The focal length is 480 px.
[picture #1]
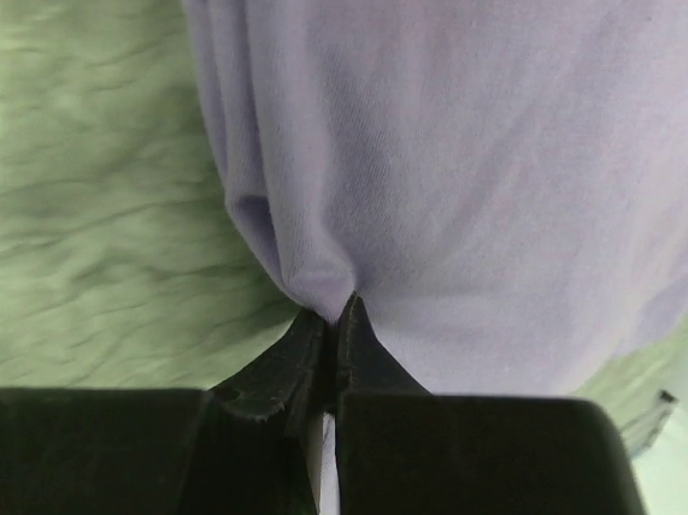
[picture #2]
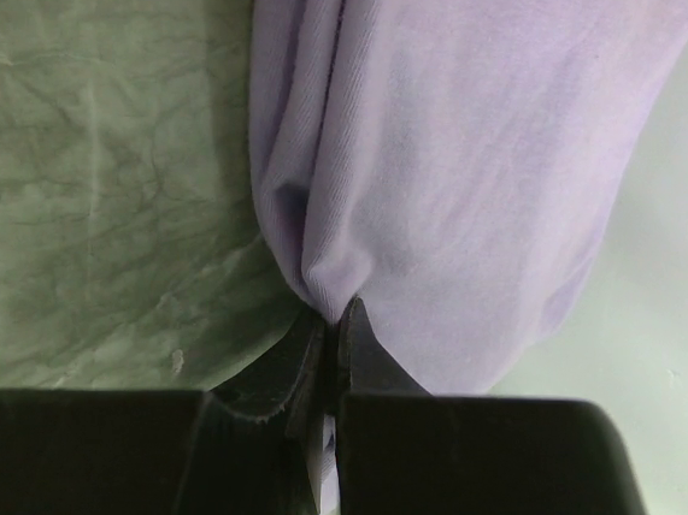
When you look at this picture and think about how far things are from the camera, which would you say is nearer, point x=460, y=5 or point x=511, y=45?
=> point x=460, y=5
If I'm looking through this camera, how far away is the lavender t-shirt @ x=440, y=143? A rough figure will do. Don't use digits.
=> fourteen centimetres
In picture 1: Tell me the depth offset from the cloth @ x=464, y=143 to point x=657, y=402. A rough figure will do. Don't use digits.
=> thirty centimetres
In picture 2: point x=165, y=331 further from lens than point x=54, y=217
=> yes
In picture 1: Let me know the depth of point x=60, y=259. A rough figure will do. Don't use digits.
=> eleven centimetres
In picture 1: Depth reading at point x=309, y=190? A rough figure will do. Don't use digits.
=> twelve centimetres
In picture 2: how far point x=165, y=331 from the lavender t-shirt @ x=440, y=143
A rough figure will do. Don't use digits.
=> nine centimetres
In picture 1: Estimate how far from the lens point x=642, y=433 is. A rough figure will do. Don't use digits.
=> forty-seven centimetres
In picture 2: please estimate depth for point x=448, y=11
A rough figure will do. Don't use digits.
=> twelve centimetres
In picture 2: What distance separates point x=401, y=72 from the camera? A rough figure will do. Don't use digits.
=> twelve centimetres
